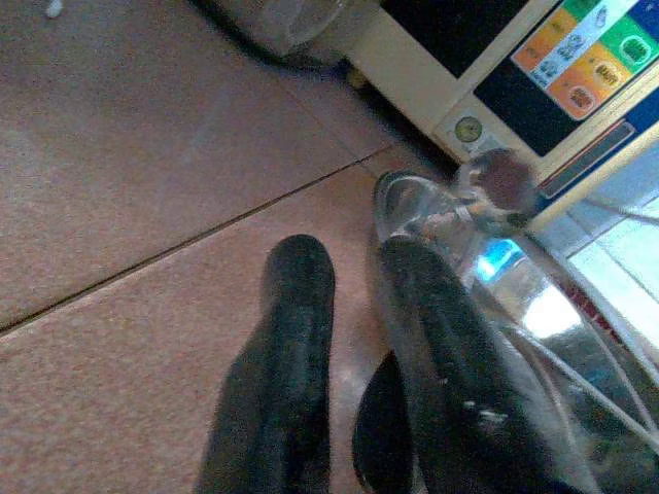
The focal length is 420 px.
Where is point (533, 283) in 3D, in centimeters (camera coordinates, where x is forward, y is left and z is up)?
(24.2, -11.9, -2.2)

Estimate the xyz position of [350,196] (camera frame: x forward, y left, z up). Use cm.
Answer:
(22.0, -1.0, 2.7)

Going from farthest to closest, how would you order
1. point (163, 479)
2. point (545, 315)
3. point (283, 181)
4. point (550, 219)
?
point (550, 219) → point (545, 315) → point (283, 181) → point (163, 479)

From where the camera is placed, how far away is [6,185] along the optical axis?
0.340ft

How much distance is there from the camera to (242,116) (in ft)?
0.666

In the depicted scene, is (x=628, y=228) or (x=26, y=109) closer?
(x=26, y=109)

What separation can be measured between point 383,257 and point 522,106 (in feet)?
0.838

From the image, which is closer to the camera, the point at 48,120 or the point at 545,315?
the point at 48,120

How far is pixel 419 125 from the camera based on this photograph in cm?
32.8

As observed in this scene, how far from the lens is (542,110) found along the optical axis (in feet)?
0.966

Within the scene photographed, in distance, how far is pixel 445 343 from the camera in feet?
0.205

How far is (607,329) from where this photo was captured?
0.415 meters

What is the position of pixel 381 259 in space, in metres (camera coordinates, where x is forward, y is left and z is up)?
(0.102, -0.012, -0.003)

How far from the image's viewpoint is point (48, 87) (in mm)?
134

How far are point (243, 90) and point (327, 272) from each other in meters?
0.163

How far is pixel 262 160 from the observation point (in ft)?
0.616

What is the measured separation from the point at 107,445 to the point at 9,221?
5.8 cm

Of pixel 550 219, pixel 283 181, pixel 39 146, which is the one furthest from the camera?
pixel 550 219

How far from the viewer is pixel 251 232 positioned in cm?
15.1

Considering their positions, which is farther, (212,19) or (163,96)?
(212,19)

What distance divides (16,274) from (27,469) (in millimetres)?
42
